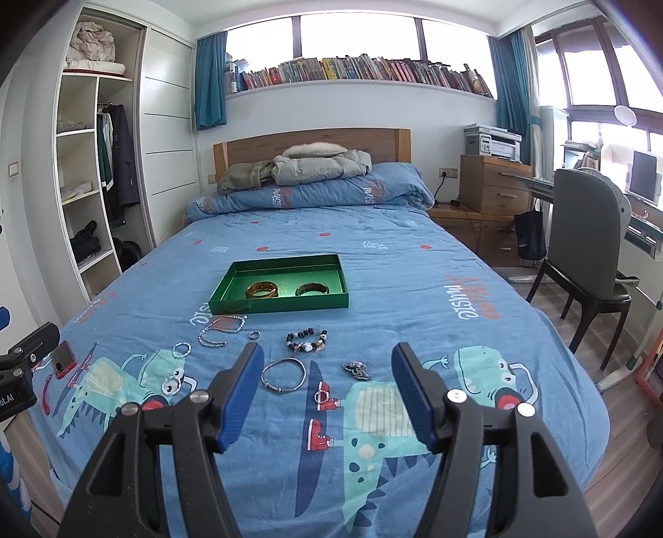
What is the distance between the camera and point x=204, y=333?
About 0.46 m
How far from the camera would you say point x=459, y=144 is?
About 1.69 m
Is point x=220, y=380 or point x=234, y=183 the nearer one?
Point x=220, y=380
